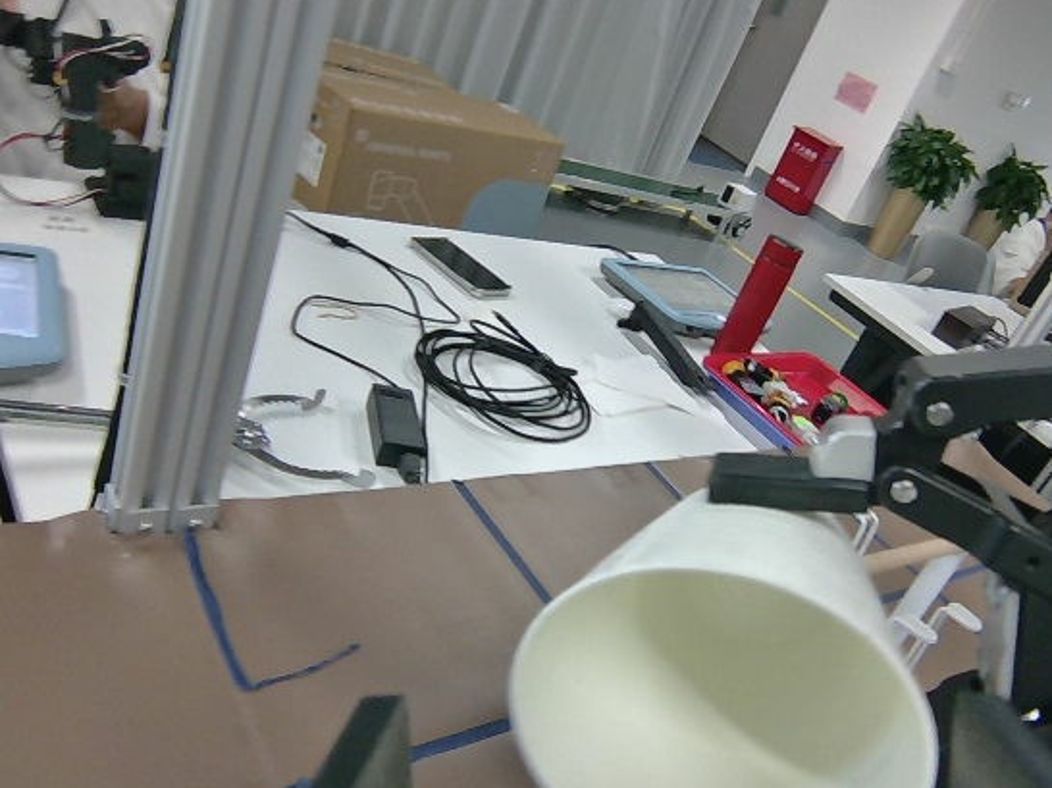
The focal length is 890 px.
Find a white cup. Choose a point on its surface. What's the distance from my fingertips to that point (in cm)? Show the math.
Where the fingertips would meet: at (690, 711), depth ≈ 16.0 cm
White cup: at (717, 696), depth ≈ 21.7 cm
Forward = object depth - fingertip depth = 21.7 - 16.0 = 5.7 cm
Right of the fingertips ≈ 1.1 cm
Down from the fingertips ≈ 1.7 cm
Distance = √(forward² + right² + down²) = √(5.7² + 1.1² + 1.7²) = 6.0 cm
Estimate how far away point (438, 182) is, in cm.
309.9
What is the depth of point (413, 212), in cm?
310.3
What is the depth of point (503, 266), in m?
1.444
